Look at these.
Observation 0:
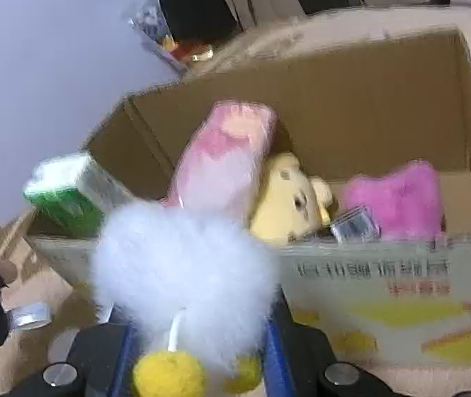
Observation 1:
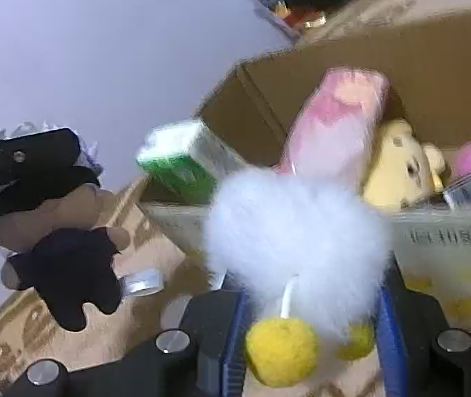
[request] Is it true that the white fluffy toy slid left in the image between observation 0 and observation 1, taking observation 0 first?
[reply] No
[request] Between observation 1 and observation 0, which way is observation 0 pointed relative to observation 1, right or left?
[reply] Right
